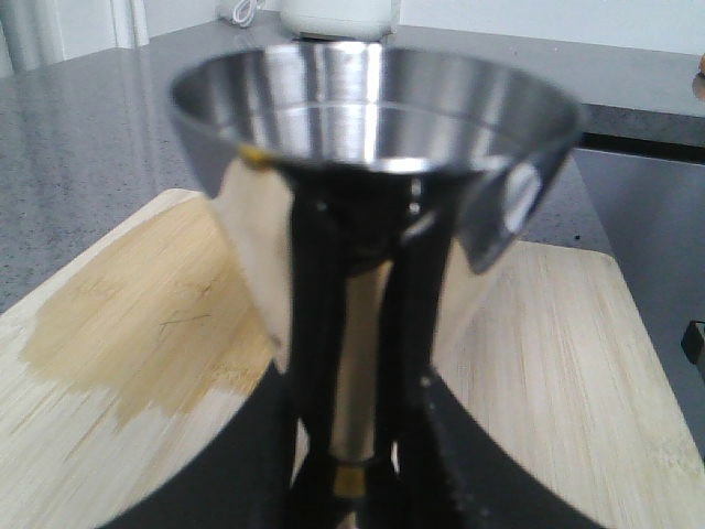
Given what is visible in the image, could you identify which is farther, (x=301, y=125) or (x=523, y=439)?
(x=523, y=439)

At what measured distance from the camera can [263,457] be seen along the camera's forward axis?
72 millimetres

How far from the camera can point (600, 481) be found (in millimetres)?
182

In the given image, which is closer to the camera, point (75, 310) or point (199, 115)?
point (199, 115)

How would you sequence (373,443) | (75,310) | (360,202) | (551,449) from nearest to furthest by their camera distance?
(360,202)
(373,443)
(551,449)
(75,310)

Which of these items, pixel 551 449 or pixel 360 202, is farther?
pixel 551 449

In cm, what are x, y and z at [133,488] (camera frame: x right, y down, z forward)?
(-6.7, 7.6, 16.8)

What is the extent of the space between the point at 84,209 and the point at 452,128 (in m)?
0.310

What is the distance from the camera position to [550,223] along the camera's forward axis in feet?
1.307

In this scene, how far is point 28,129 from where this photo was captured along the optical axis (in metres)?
0.485

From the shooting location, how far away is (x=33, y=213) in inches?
13.84

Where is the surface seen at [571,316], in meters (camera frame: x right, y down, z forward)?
(0.105, 0.036, 0.262)

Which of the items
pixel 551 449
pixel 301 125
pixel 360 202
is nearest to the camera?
pixel 360 202

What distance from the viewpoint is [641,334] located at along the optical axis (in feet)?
0.833

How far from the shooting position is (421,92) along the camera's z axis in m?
0.125

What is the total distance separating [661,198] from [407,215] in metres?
0.803

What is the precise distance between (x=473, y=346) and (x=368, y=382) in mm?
163

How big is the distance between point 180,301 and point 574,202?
32.0cm

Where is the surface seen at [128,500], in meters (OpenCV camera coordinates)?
(-0.067, 0.077, 0.164)

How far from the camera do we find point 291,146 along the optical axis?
0.124 metres

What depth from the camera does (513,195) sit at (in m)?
0.083

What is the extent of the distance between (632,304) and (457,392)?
0.121m

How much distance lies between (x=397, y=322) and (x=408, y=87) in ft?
0.218
